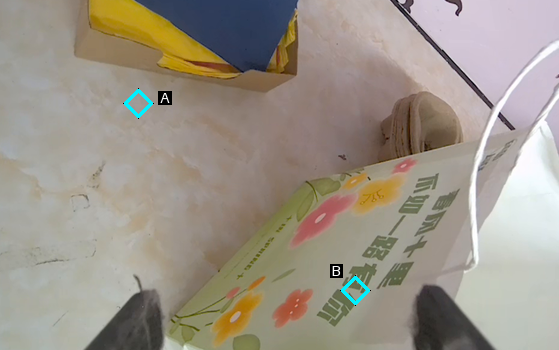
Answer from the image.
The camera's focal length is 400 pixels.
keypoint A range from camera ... 14.7 inches.
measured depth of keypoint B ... 9.6 inches.
